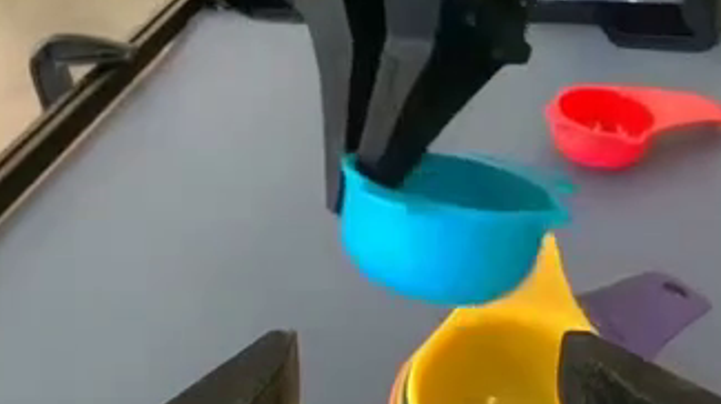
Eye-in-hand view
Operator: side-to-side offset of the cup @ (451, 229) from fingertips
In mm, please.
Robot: right by 12
